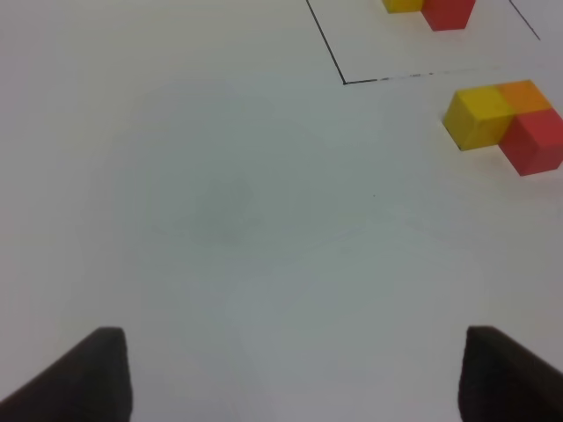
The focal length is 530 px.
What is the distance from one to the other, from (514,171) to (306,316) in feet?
0.762

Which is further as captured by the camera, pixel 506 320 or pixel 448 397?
pixel 506 320

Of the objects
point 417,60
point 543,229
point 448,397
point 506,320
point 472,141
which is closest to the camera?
point 448,397

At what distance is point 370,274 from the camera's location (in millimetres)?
405

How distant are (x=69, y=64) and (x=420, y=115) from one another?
0.345m

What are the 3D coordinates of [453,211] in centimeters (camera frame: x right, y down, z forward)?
(14.2, 0.3, 44.3)

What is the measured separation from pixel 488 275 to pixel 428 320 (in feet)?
0.209

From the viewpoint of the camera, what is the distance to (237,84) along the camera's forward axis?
1.721 feet

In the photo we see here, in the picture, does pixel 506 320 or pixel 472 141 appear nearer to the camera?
pixel 506 320

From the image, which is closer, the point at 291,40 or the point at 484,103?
the point at 484,103

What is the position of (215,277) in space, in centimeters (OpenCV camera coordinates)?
(-4.9, 5.2, 39.9)

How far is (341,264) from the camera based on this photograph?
1.344 feet

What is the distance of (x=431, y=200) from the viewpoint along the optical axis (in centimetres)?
44.9

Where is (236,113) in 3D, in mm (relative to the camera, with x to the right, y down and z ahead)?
(-41, -88, 501)

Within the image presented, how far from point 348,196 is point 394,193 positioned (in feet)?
0.128

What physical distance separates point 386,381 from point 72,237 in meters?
0.255

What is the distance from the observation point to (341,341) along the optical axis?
14.70 inches

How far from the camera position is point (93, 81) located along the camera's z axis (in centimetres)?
52.0

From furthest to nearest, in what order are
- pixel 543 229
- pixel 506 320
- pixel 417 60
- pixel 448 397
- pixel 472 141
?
pixel 417 60 > pixel 472 141 > pixel 543 229 > pixel 506 320 > pixel 448 397

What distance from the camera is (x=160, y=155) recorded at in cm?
46.7

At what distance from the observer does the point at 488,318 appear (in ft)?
1.272

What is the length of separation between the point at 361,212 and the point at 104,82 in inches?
11.00

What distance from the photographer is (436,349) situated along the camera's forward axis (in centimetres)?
37.3
